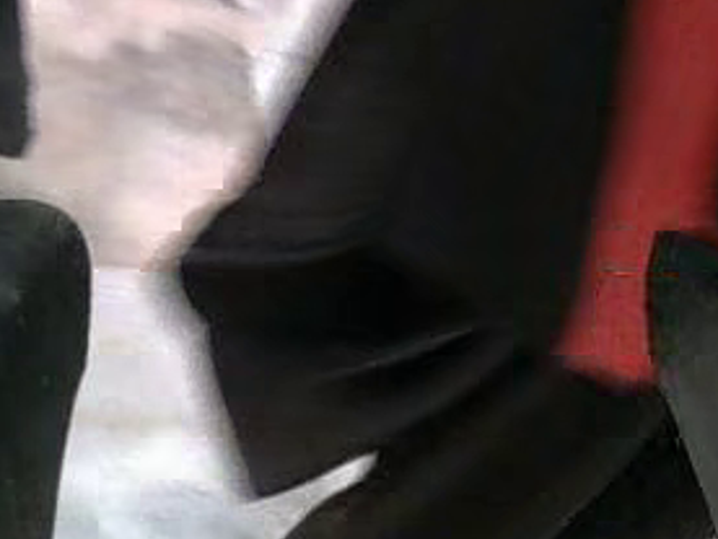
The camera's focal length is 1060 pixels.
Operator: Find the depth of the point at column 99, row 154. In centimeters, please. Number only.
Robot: 88.0
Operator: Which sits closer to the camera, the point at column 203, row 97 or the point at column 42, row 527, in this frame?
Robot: point at column 42, row 527
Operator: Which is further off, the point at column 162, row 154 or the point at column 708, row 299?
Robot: point at column 162, row 154
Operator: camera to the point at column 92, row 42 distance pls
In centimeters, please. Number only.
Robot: 92.8
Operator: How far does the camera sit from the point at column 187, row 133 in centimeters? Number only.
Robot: 90.4
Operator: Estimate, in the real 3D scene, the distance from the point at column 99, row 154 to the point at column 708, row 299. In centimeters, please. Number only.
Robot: 83.3
